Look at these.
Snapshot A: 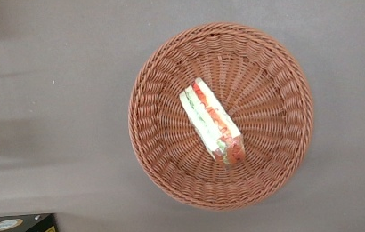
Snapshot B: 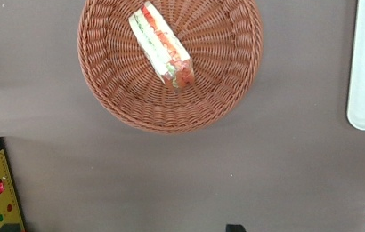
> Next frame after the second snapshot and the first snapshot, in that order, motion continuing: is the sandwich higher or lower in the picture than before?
lower
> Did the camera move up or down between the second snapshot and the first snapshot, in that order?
up
